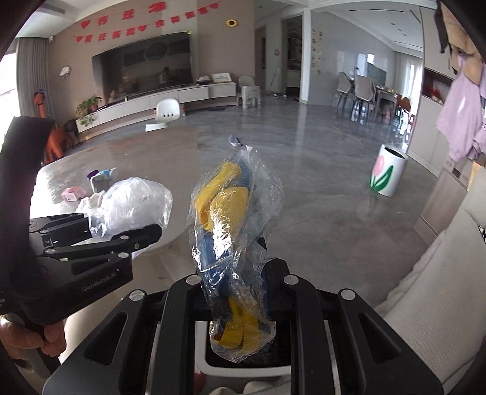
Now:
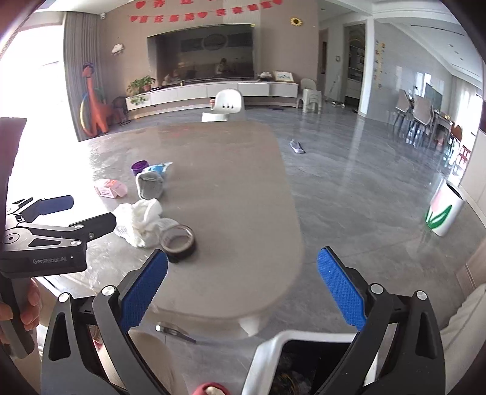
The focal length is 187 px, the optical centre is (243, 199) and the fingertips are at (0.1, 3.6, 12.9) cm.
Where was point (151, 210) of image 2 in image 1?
[102, 198]
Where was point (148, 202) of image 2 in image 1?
[99, 193]
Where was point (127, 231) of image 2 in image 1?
[87, 215]
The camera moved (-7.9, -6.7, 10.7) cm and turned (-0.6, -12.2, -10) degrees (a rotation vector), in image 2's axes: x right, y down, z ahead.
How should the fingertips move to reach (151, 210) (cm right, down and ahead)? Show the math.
In image 1: (102, 198)
Lens distortion: too large to triangulate
Estimated depth ≈ 25.8 cm
Right of the camera ≈ -13.8 cm
Down from the camera ≈ 1.7 cm
From the fingertips = (right, down, depth) − fingertips = (-13.8, 1.7, 25.8) − (0.1, 3.6, 12.9) = (-13.9, -1.9, 12.9) cm
If I closed now, would that point be between the fingertips? no
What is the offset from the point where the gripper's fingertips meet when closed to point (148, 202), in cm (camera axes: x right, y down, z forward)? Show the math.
In image 1: (99, 193)
Lens distortion: too large to triangulate
Estimated depth ≈ 26.8 cm
Right of the camera ≈ -14.9 cm
Down from the camera ≈ 0.4 cm
From the fingertips = (right, down, depth) − fingertips = (-14.9, 0.4, 26.8) − (0.1, 3.6, 12.9) = (-15.0, -3.2, 13.9) cm
If I closed now, would that point be between the fingertips? no
